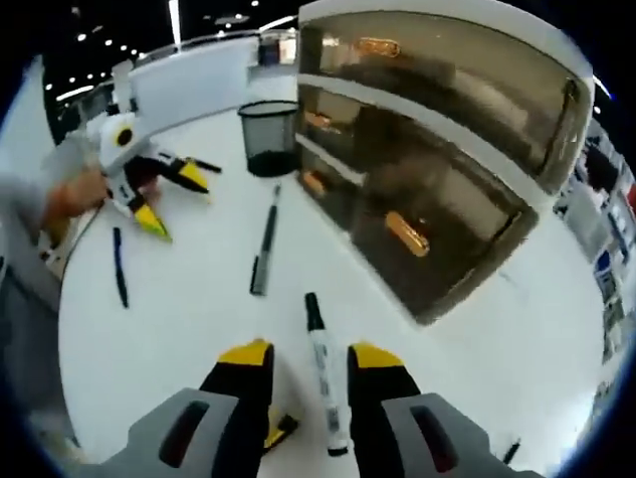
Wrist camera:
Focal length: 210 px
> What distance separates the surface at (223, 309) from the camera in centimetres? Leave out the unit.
16
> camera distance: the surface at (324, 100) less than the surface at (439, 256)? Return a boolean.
false
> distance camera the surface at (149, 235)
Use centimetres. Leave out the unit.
20
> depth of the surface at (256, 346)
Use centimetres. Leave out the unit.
9
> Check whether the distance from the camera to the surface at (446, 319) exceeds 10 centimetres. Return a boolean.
true
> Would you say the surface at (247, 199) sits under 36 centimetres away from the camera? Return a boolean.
true
